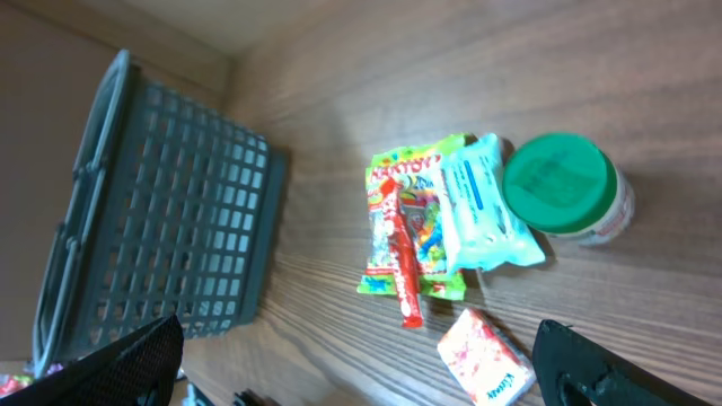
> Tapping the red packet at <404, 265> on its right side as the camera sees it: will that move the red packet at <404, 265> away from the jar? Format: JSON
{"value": "yes"}
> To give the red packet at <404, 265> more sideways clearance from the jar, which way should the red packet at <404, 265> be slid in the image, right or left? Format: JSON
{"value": "left"}
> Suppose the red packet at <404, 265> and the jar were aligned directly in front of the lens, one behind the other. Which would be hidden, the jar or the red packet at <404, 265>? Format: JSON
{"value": "the red packet"}
